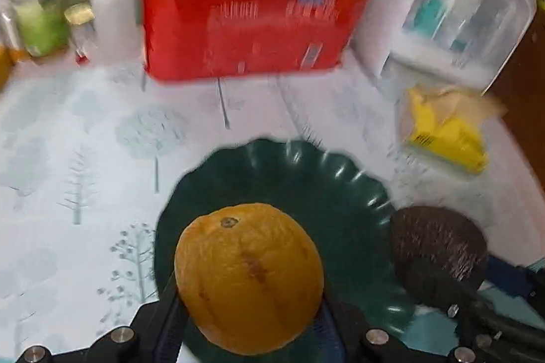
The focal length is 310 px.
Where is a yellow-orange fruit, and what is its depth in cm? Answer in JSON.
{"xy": [250, 277], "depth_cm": 7.7}
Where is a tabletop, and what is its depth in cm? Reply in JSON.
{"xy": [24, 173], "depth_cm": 27.1}
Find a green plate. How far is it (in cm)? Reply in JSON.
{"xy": [347, 182], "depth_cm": 29.8}
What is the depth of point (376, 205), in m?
0.287
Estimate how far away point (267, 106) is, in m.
0.365
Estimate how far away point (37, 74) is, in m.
0.355
